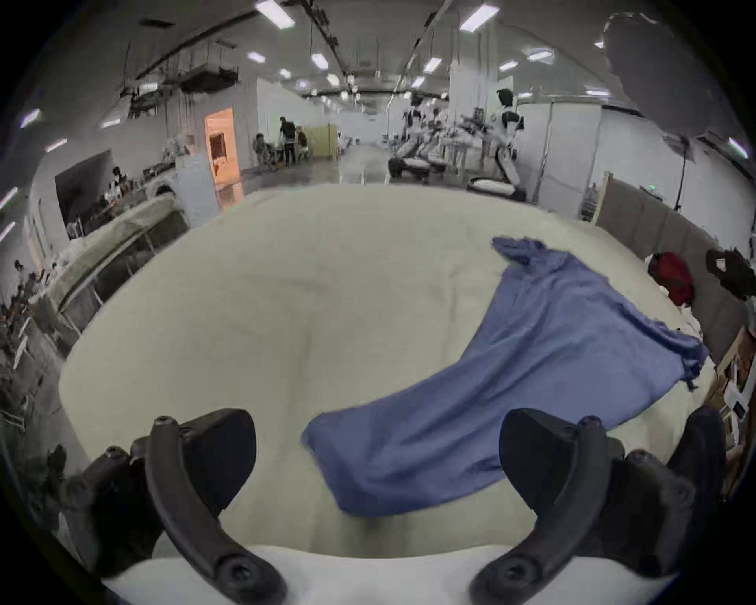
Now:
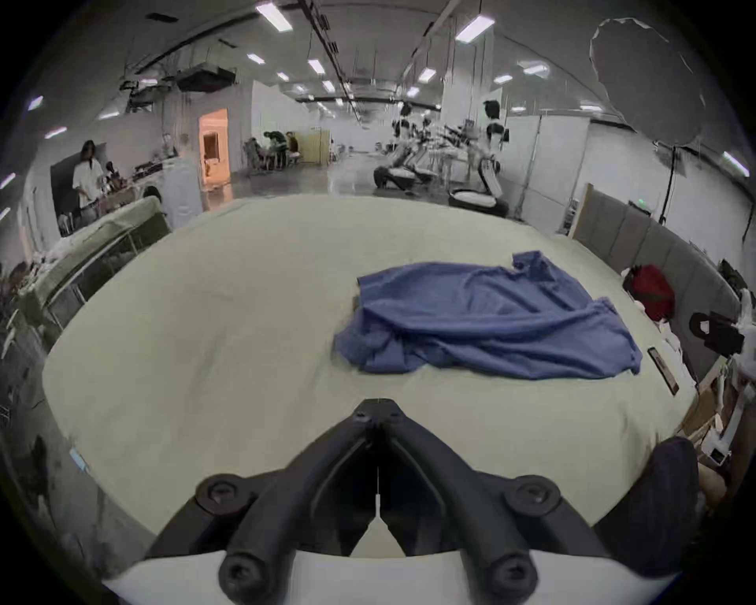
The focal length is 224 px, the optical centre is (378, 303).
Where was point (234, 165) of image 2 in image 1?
[243, 163]
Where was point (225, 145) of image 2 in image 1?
[232, 143]
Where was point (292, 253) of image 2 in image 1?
[359, 236]
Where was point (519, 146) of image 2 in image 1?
[532, 133]
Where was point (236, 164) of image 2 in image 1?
[245, 162]
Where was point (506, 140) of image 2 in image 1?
[521, 127]
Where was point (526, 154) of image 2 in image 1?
[540, 141]
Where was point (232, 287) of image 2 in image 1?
[303, 271]
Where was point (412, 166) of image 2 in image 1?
[425, 155]
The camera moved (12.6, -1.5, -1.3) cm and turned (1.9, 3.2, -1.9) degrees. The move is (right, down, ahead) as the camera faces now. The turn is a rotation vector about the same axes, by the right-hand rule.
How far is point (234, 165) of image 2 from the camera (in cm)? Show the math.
In image 1: (243, 163)
Lens distortion: too large to triangulate
Depth by eye: about 477.2 cm
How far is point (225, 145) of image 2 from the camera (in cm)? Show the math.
In image 1: (232, 143)
Lens distortion: too large to triangulate
Depth by eye: about 440.0 cm
